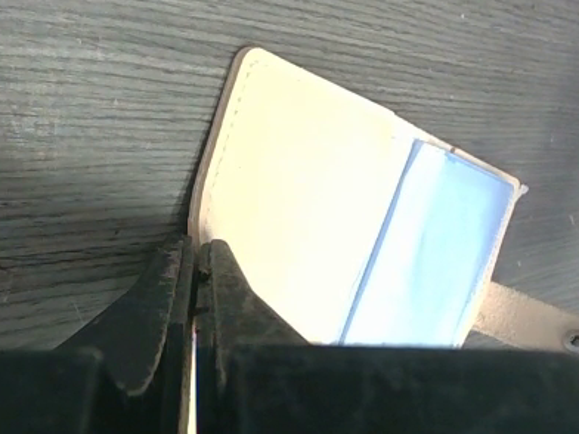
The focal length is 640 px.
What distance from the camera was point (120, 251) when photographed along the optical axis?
0.13m

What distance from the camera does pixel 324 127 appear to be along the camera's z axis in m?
0.17

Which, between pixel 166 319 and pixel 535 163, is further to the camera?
pixel 535 163

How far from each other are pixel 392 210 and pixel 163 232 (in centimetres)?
8.2

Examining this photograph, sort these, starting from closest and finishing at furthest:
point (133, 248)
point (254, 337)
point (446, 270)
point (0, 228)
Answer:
point (254, 337), point (0, 228), point (133, 248), point (446, 270)

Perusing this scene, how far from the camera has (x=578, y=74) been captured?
0.878ft

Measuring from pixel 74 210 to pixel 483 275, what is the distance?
177 mm

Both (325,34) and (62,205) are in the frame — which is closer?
(62,205)

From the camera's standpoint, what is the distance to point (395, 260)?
8.19 inches

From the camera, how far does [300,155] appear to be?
0.16 metres

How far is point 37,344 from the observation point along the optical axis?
0.13m

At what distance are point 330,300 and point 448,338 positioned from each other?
78mm

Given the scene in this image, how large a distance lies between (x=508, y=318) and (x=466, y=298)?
2.3 centimetres

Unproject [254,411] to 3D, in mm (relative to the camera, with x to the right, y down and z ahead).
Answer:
(-2, 10, 34)

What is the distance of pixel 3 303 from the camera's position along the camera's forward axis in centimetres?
11.8

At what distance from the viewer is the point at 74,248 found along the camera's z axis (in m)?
0.12

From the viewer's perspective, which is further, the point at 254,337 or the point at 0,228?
the point at 0,228

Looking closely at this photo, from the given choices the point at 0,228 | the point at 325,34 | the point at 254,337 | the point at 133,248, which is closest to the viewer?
the point at 254,337

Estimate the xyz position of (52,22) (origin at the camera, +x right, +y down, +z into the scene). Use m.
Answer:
(-0.042, -0.034, 0.106)

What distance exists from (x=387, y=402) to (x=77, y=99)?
0.319 ft

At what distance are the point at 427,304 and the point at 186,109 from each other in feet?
0.43

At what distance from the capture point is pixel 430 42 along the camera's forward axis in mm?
189

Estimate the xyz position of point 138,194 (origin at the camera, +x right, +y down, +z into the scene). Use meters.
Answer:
(-0.032, -0.005, 0.132)
